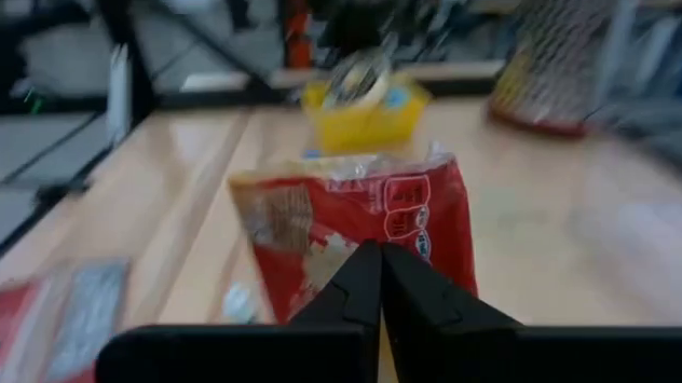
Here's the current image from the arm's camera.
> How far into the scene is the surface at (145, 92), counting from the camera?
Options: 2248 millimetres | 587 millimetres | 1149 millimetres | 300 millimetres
587 millimetres
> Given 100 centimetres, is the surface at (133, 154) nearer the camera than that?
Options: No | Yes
Yes
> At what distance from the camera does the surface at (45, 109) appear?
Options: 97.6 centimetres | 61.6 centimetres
61.6 centimetres
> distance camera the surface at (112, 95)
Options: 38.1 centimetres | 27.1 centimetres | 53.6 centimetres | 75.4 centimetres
53.6 centimetres
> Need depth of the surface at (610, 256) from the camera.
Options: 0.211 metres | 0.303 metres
0.303 metres
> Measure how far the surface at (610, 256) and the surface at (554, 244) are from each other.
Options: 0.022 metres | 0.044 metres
0.044 metres
